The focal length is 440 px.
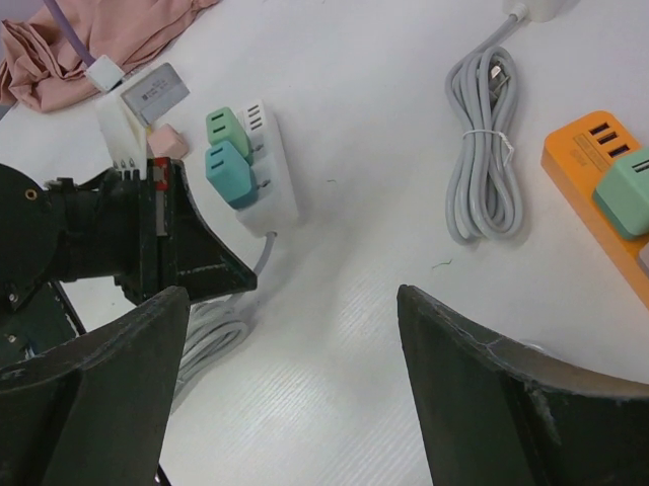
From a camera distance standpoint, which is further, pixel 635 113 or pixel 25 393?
pixel 635 113

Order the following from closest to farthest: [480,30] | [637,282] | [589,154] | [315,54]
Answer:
[637,282] < [589,154] < [480,30] < [315,54]

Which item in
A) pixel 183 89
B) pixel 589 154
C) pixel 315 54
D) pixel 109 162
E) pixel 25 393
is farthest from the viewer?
pixel 109 162

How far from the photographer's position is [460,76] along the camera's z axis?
1.262 feet

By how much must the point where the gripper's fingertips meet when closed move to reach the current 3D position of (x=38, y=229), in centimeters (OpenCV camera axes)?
(-11.8, -2.3, 4.0)

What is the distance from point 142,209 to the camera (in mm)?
256

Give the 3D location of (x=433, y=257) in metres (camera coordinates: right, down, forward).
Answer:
(0.090, 0.012, 0.371)

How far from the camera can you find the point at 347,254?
40.0 centimetres

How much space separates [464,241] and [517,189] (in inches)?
2.26

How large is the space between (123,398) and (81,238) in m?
0.186

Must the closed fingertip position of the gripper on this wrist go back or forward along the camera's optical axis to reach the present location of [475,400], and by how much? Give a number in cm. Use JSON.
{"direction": "back", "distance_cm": 6.2}

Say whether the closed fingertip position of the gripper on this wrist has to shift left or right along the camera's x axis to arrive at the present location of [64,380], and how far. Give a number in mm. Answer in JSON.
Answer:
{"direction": "left", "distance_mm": 31}

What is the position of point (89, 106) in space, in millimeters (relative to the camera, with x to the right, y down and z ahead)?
(-349, -203, 626)

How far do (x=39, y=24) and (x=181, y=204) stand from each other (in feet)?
2.048

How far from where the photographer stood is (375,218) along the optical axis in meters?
0.402

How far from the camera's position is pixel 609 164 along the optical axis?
12.50 inches

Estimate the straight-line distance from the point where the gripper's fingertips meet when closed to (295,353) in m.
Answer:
0.250

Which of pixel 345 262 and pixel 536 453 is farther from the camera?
pixel 345 262

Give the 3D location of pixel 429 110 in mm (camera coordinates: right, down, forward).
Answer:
(98, -125, 421)

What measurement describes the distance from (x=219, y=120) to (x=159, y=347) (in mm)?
310

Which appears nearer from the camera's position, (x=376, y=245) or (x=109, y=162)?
(x=376, y=245)

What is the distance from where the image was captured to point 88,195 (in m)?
0.255

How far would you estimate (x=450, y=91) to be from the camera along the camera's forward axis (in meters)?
0.388

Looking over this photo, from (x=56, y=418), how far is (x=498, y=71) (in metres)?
0.401

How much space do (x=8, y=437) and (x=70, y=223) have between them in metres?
0.219

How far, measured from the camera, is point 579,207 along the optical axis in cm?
33.2

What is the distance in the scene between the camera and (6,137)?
686 millimetres
